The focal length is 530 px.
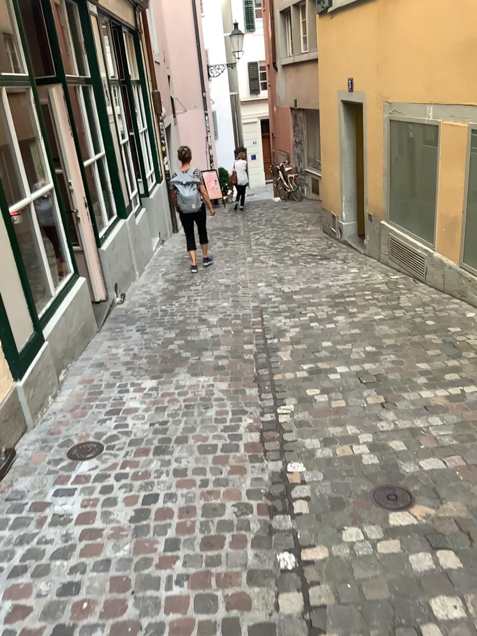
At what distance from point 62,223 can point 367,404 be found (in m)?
2.83

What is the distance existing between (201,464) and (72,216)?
2.78 metres

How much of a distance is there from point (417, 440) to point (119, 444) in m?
1.56

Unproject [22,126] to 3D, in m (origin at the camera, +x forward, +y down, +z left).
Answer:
(3.67, -1.28, 1.49)

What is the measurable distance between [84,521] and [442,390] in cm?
215

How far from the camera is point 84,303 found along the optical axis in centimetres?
456

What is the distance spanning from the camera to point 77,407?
3320 mm

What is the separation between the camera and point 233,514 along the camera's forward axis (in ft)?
7.45

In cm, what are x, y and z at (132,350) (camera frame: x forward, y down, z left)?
(428, 32, 85)

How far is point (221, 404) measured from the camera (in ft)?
10.8

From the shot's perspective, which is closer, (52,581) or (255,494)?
(52,581)

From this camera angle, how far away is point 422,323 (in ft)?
14.4

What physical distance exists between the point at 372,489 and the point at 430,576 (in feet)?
1.73

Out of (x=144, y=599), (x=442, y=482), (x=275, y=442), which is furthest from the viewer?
(x=275, y=442)

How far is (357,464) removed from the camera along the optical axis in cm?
256

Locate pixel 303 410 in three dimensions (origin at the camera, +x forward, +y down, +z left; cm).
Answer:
(315, 59, -39)

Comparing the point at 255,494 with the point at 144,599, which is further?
the point at 255,494

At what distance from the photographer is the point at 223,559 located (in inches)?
79.5

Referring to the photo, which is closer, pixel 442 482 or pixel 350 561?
pixel 350 561

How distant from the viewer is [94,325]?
4.86 m

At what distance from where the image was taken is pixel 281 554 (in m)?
2.03

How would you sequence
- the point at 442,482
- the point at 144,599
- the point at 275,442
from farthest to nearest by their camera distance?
the point at 275,442 → the point at 442,482 → the point at 144,599

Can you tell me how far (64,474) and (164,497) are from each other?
551 millimetres
